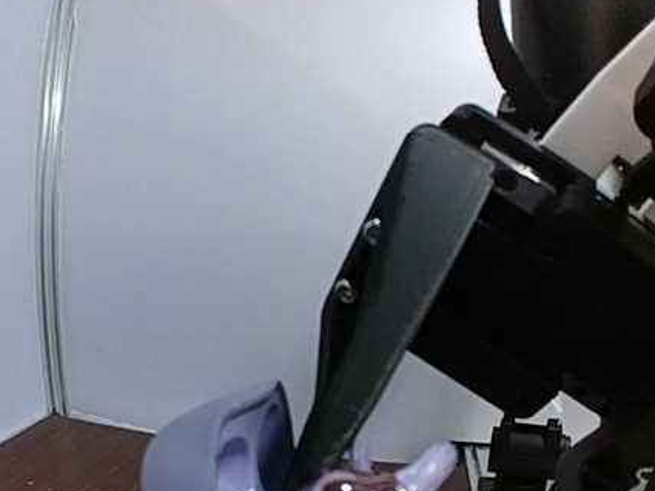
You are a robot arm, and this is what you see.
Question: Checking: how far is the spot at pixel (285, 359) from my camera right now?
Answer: Roughly 780 mm

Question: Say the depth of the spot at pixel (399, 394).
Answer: Roughly 754 mm

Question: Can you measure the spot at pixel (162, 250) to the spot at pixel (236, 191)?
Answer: Roughly 156 mm

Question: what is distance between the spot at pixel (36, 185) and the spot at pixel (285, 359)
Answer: Roughly 536 mm

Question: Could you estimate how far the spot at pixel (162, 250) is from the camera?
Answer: Roughly 808 mm

